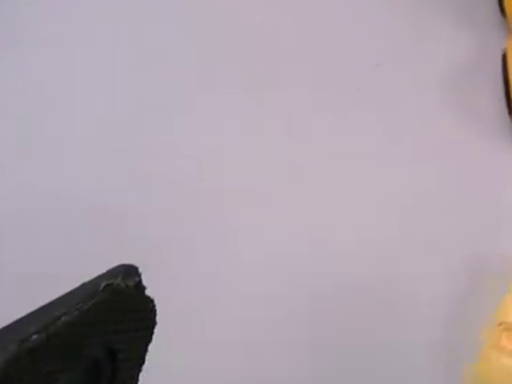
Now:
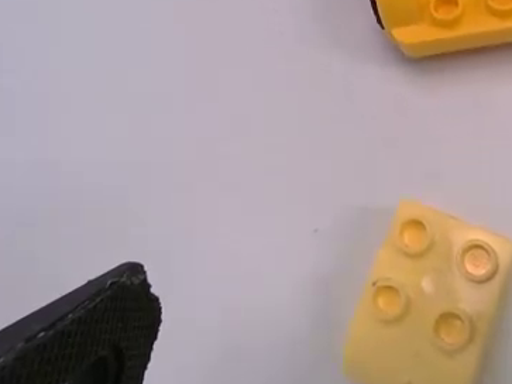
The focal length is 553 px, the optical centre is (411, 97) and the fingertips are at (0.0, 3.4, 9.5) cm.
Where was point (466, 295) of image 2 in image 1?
out of view
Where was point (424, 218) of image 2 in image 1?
out of view
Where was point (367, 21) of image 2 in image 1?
[496, 109]
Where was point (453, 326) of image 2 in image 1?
out of view
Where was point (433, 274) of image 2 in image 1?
out of view
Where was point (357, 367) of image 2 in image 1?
out of view
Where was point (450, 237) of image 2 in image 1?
out of view
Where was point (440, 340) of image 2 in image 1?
out of view
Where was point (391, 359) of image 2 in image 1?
out of view
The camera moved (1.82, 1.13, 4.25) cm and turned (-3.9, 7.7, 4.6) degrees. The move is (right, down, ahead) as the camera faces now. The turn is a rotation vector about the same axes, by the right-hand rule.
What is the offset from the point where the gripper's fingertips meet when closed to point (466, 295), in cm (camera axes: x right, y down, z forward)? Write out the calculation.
In image 1: out of view, so can't triangulate
Depth by eye ≈ 12.8 cm
Right of the camera = (x - centre x) · depth / focal length = (466 - 411) · 12.8 / 553 = 1.3 cm
Down from the camera = (y - centre y) · depth / focal length = (295 - 97) · 12.8 / 553 = 4.6 cm
Offset = (right, down, depth) - fingertips = (1.3, 4.6, 12.8) - (0.0, 3.4, 9.5) = (1.3, 1.2, 3.3) cm
If I closed now, would that point be between the fingertips? no
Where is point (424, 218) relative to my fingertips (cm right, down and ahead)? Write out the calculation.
In image 1: out of view, so can't triangulate
Depth by eye ≈ 13.6 cm
Right of the camera = (x - centre x) · depth / focal length = (424 - 411) · 13.6 / 553 = 0.3 cm
Down from the camera = (y - centre y) · depth / focal length = (218 - 97) · 13.6 / 553 = 3.0 cm
Offset = (right, down, depth) - fingertips = (0.3, 3.0, 13.6) - (0.0, 3.4, 9.5) = (0.3, -0.4, 4.1) cm
If I closed now, would that point be between the fingertips? no
